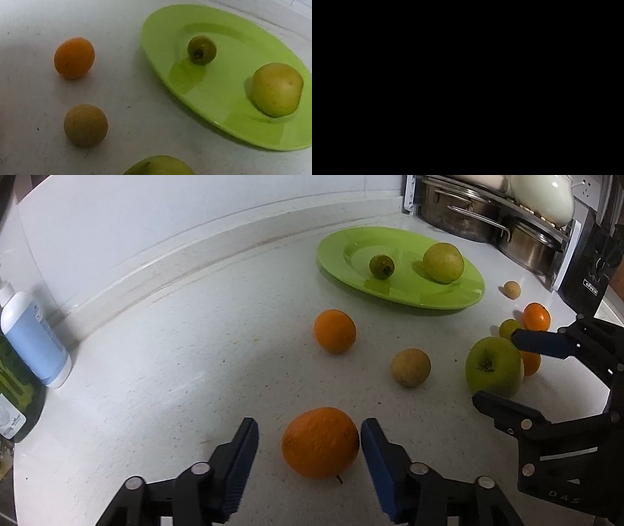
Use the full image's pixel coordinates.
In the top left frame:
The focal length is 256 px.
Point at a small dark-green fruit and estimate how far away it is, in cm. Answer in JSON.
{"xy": [201, 49], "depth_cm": 23.2}
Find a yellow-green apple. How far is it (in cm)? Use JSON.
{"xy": [277, 89], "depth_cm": 20.1}
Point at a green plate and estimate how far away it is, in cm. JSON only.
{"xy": [302, 132], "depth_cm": 21.3}
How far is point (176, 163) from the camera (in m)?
0.124
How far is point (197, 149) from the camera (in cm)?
18.9
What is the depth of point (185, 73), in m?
0.225
